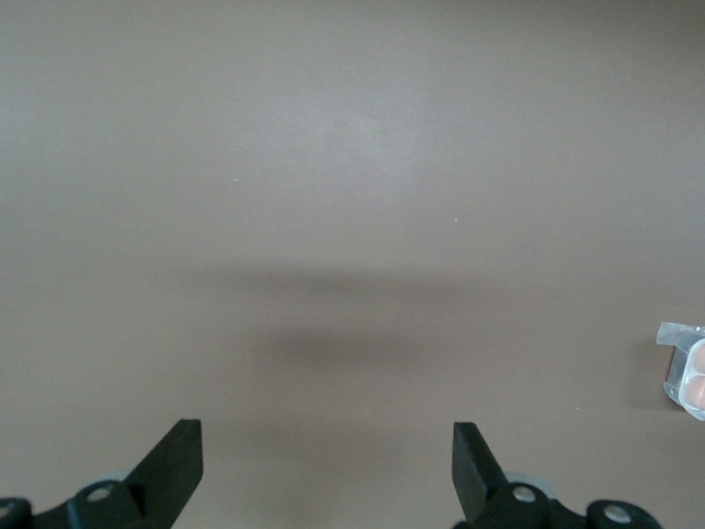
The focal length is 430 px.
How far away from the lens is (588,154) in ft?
1.684

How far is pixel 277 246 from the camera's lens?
0.529 metres

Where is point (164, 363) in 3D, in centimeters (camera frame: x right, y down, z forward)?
(-24.9, 12.2, 55.4)

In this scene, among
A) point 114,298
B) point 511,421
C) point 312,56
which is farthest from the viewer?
point 511,421

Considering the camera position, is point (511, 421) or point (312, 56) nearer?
point (312, 56)

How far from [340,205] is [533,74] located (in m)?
0.273

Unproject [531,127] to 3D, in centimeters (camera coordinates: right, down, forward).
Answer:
(21.0, -17.0, 50.7)

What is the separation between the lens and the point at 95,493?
10.3cm

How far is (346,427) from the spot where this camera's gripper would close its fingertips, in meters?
0.436

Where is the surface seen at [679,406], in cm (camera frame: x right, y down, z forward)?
(43.8, 18.6, 57.4)

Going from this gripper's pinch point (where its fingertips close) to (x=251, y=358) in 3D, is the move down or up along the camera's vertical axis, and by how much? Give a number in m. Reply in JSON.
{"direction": "down", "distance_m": 0.054}

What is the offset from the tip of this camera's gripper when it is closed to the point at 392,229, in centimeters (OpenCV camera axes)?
(5.6, -11.1, 36.3)

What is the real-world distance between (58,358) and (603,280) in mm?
710

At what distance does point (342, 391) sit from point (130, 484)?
46.3 cm

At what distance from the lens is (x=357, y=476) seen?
1.924ft

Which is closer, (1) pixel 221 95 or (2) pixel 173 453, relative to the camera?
(2) pixel 173 453

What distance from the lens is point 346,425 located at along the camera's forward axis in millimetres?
573

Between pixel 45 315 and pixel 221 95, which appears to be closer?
pixel 221 95

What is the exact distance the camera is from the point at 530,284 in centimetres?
54.2

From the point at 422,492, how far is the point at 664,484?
0.340 m

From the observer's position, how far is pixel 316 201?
520 mm

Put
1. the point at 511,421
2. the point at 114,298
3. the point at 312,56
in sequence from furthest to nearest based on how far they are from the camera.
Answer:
1. the point at 511,421
2. the point at 114,298
3. the point at 312,56

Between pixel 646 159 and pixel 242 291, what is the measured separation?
0.522m

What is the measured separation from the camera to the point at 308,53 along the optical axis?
1.608 feet

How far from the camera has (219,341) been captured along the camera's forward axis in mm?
549

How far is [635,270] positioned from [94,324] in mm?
695

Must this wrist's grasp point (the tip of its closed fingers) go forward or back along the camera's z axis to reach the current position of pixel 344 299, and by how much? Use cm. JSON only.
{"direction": "forward", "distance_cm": 37.8}
